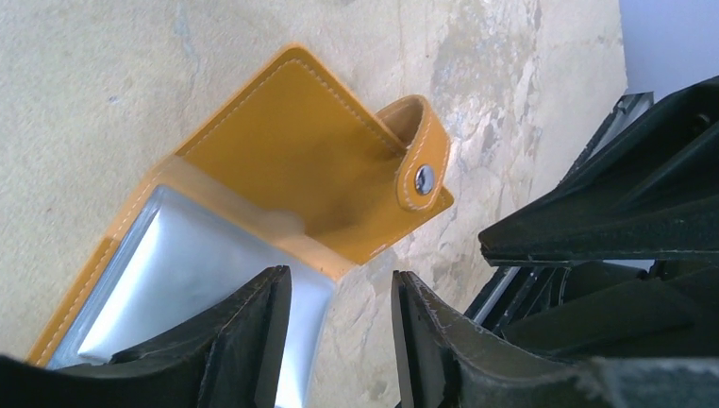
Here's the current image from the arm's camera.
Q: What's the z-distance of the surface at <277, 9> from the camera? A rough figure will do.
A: 18 centimetres
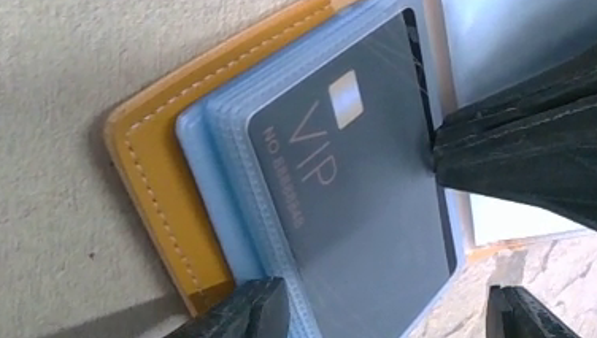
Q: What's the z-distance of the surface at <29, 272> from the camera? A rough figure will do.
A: 13 centimetres
